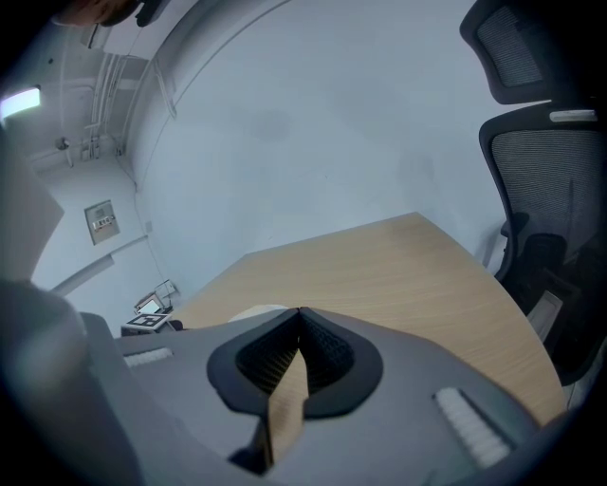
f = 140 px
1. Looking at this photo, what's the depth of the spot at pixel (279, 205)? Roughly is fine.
0.70 meters
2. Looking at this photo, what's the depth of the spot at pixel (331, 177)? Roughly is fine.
0.57 meters
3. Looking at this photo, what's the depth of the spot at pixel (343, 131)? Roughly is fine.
0.49 meters
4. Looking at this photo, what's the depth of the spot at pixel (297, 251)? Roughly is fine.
0.60 meters
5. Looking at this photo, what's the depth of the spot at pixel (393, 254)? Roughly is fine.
0.34 meters
